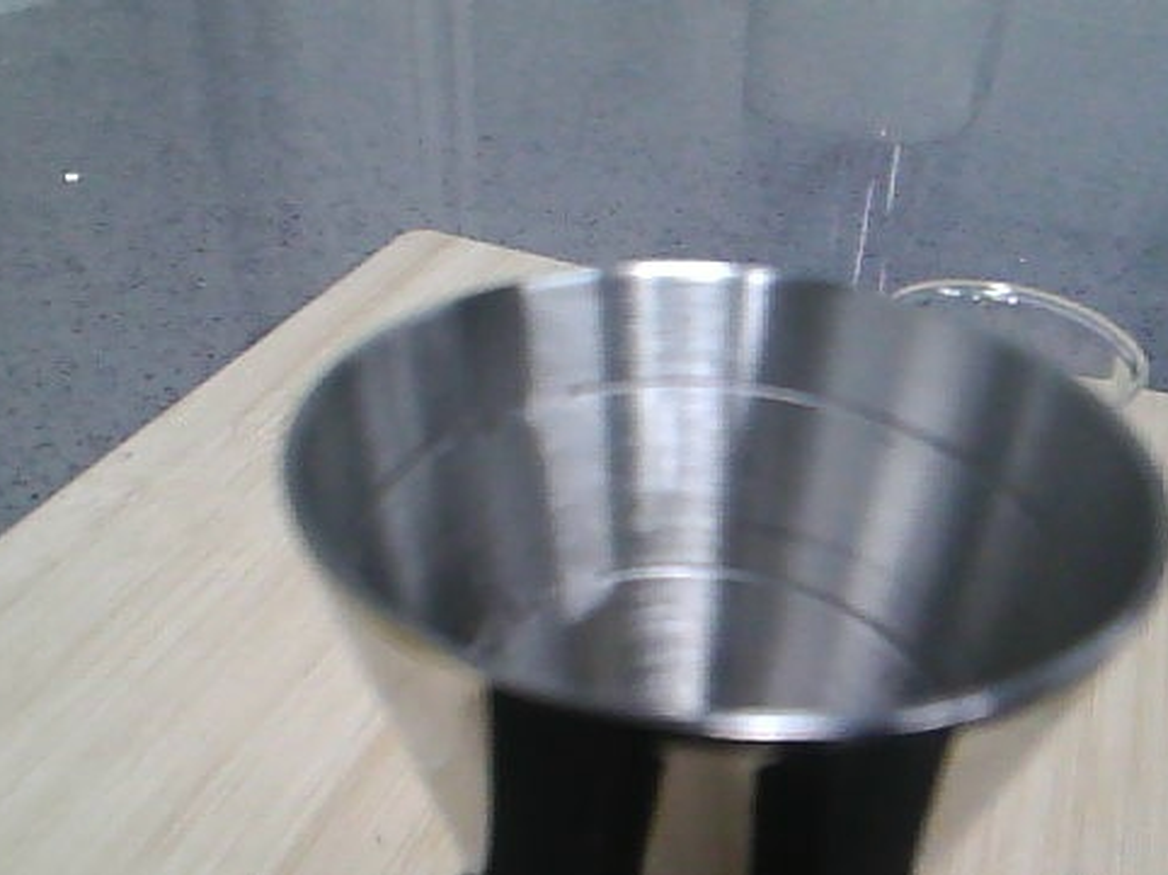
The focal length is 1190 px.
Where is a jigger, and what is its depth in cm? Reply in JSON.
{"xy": [684, 544], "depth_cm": 10.6}
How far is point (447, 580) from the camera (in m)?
0.09
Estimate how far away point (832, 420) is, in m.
0.10
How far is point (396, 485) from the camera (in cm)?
7.9
